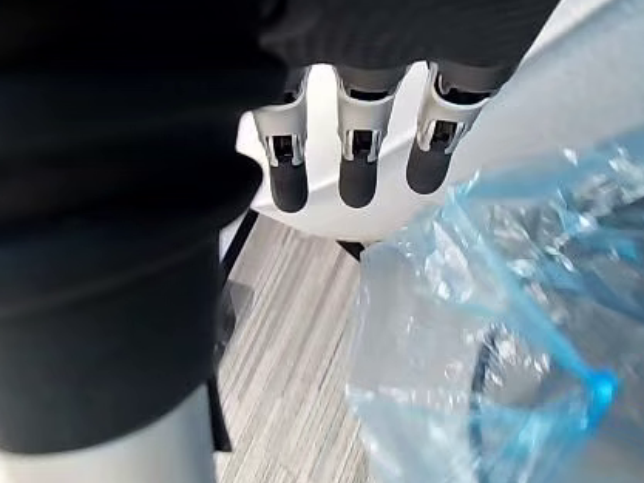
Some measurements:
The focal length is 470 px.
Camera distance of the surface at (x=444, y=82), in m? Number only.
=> 0.113
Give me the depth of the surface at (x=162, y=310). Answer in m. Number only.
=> 0.061
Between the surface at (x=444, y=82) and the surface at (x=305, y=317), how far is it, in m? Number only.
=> 0.842
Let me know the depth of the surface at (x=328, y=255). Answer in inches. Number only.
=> 37.8
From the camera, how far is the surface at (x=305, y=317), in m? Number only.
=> 0.931
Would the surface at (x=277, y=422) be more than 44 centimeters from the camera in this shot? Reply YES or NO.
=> YES
